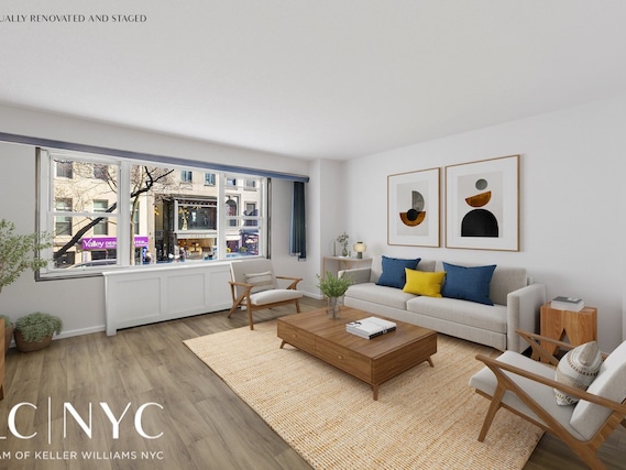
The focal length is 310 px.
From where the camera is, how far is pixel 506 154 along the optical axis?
12.4 feet

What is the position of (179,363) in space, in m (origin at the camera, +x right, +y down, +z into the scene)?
(-1.32, 1.28, 3.04)

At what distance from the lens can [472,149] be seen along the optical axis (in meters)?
4.10

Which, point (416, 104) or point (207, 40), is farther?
point (416, 104)

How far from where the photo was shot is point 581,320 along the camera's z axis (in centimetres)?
274

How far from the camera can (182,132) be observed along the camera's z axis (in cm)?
419

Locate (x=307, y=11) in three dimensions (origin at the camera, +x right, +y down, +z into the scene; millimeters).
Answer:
(-34, -1347, 1849)

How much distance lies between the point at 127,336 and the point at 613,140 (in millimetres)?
5784

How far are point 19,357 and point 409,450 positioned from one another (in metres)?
3.85

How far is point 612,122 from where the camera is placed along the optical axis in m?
3.04

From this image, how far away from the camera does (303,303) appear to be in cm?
536

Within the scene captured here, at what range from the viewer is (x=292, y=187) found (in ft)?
19.6

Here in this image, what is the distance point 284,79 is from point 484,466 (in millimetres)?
3083

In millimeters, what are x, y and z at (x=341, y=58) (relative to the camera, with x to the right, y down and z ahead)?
(222, -1365, 2377)

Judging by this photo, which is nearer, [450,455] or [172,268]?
[450,455]

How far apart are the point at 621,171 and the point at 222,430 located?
4208 mm

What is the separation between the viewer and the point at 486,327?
3156mm

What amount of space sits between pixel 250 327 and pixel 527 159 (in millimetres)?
3994

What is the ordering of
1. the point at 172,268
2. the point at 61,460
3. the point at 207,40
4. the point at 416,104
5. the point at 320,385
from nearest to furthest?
the point at 61,460 → the point at 207,40 → the point at 320,385 → the point at 416,104 → the point at 172,268

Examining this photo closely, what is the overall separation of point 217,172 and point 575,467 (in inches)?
199

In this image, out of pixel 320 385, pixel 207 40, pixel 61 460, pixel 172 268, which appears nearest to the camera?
pixel 61 460

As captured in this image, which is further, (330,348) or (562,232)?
(562,232)

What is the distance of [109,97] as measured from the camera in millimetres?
3066
